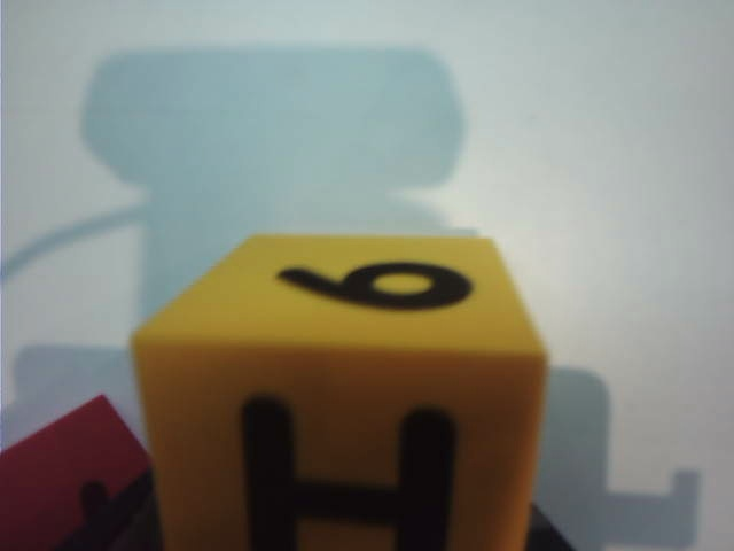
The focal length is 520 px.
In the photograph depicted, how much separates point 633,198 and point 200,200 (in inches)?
3.84

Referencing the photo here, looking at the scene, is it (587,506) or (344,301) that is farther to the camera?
(587,506)

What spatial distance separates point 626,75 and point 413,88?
4.5cm

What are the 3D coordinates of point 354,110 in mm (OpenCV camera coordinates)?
(-5, -37, 117)

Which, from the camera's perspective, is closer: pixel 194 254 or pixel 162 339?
pixel 162 339

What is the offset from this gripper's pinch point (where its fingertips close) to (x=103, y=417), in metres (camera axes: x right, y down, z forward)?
(-0.057, -0.004, 0.032)

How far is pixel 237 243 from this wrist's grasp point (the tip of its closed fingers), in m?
0.06

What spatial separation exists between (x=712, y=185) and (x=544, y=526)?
0.08 m

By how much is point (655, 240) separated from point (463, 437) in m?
0.07

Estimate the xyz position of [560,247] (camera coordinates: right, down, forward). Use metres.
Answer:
(0.041, -0.007, 0.115)

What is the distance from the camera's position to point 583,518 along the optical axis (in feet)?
0.40

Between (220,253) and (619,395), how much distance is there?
0.321 ft

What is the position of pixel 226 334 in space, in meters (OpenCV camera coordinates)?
(-0.019, 0.007, 0.066)

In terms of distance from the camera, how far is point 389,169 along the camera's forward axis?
11.7 centimetres

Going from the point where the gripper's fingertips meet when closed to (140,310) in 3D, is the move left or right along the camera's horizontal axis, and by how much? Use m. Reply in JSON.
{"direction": "left", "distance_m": 0.049}

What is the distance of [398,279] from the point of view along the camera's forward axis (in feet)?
0.29

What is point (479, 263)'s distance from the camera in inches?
3.97

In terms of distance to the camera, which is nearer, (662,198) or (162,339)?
(162,339)

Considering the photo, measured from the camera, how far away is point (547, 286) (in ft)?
0.38

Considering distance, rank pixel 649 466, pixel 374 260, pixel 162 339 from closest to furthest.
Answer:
pixel 162 339 < pixel 374 260 < pixel 649 466

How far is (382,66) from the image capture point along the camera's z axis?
11.5 centimetres

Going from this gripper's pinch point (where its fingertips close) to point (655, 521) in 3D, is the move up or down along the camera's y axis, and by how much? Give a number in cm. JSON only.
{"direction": "down", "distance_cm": 1.9}

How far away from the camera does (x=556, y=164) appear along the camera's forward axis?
113 millimetres

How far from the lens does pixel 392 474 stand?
67 millimetres

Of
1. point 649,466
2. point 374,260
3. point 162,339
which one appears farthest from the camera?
point 649,466

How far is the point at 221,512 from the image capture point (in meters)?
0.07

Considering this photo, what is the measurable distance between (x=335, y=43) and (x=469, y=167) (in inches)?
1.59
